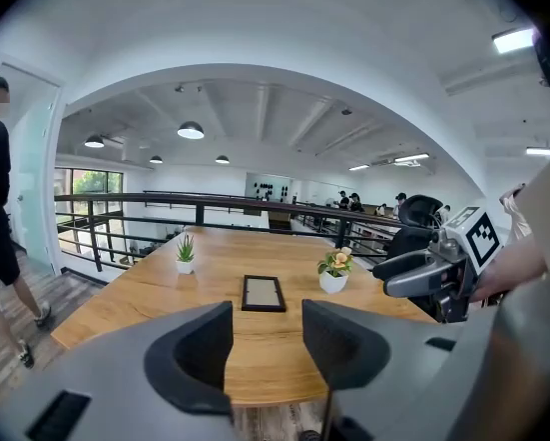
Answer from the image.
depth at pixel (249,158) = 543 centimetres
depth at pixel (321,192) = 603 centimetres
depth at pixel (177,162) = 495 centimetres
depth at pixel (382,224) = 138 centimetres
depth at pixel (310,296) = 42 centimetres
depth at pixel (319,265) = 47 centimetres
